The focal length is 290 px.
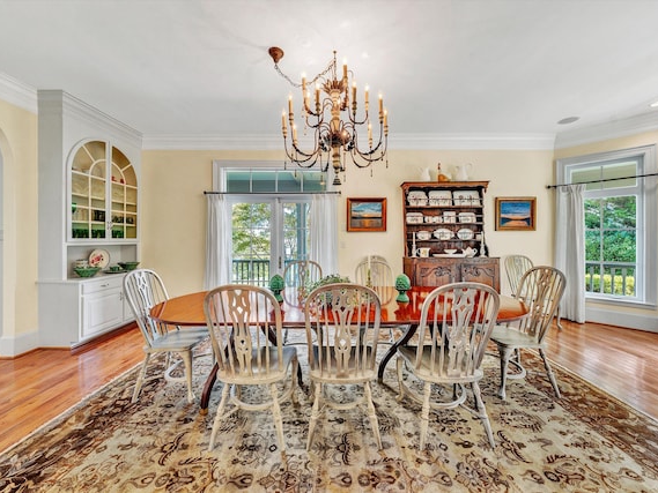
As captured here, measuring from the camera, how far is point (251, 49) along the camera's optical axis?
237cm

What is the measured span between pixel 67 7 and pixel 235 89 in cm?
130

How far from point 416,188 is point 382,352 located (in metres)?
2.49

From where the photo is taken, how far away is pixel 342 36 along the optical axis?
86.0 inches

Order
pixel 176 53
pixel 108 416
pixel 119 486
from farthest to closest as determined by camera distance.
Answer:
pixel 176 53 → pixel 108 416 → pixel 119 486

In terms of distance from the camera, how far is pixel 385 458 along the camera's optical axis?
1591 millimetres

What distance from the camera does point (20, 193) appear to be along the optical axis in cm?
314

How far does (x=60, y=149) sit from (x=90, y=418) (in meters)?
2.90

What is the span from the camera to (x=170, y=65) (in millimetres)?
2637

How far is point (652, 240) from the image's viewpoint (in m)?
3.57

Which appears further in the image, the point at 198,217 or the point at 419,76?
the point at 198,217

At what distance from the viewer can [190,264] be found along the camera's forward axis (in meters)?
4.51

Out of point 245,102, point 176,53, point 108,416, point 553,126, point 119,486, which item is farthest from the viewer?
point 553,126

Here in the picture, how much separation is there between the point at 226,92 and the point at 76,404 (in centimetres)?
306

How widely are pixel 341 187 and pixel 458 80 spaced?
212 cm

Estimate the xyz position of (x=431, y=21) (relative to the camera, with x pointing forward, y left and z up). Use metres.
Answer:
(2.02, -0.74, 1.60)

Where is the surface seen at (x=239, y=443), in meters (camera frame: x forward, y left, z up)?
(1.75, 0.53, -1.19)

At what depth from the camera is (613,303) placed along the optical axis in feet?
12.6

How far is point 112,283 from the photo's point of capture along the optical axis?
146 inches

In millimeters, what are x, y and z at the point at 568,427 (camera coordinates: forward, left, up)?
(1808, -1560, -1179)

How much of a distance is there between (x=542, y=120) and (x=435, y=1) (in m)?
2.91

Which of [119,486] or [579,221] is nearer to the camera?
[119,486]

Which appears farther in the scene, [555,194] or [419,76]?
[555,194]
